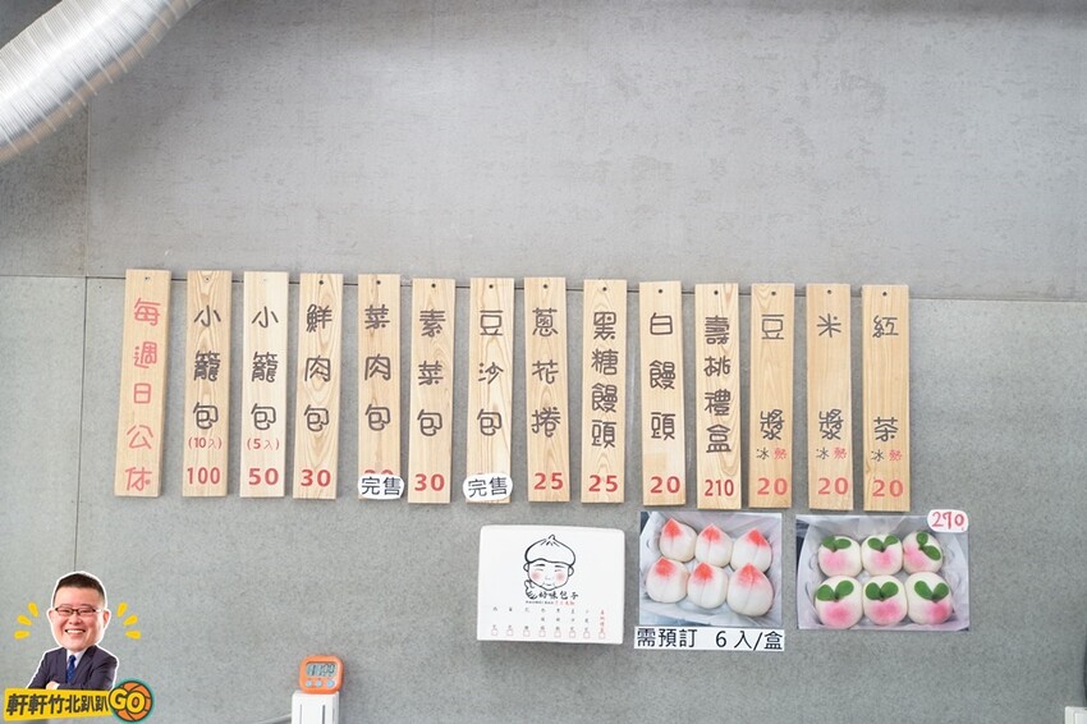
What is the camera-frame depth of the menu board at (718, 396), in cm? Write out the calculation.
Edges: (717, 283), (718, 510)
Actual span across the view ≈ 37.3 cm
Span in pixels = √((718 - 717)² + (510 - 283)²) = 227 px
Focal length ≈ 1690 px
Depth = focal length · actual span / span in pixels = 1690 · 37.3 / 227 = 277.7 cm
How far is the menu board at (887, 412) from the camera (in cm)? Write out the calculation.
Edges: (885, 284), (887, 511)
Actual span across the view ≈ 35.8 cm
Span in pixels = √((887 - 885)² + (511 - 284)²) = 227 px
Depth = focal length · actual span / span in pixels = 1690 · 35.8 / 227 = 266.5 cm
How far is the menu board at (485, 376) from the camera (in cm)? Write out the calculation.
Edges: (489, 277), (488, 503)
Actual span across the view ≈ 35.7 cm
Span in pixels = √((489 - 488)² + (503 - 277)²) = 226 px
Depth = focal length · actual span / span in pixels = 1690 · 35.7 / 226 = 267.0 cm
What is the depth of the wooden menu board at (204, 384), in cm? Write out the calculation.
Edges: (209, 269), (204, 497)
Actual span across the view ≈ 35.8 cm
Span in pixels = √((209 - 204)² + (497 - 269)²) = 228 px
Depth = focal length · actual span / span in pixels = 1690 · 35.8 / 228 = 265.4 cm
